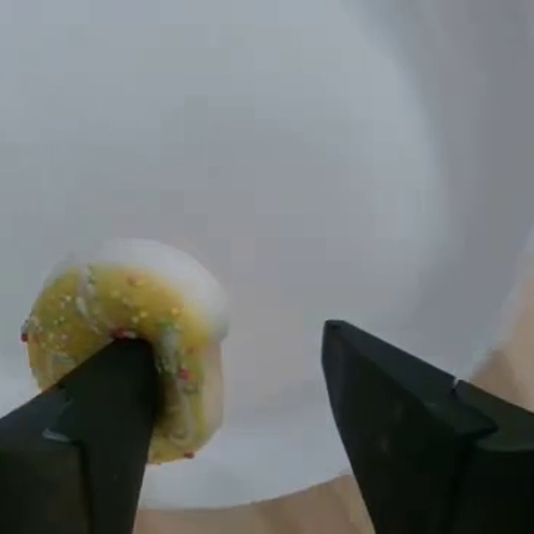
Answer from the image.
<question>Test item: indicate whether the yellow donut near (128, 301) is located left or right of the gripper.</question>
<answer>left</answer>
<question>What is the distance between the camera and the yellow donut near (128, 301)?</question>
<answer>0.091 m</answer>
